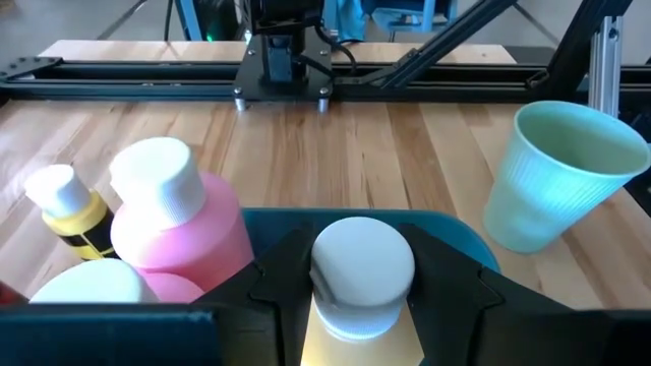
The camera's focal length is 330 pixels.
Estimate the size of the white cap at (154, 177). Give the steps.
Actual span ≈ 3.3 cm
Edges: (141, 140), (173, 227)
Apparent span = √((173 - 141)² + (227 - 140)²) = 93 px
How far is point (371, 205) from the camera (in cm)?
31.4
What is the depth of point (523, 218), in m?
0.25
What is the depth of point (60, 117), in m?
0.41
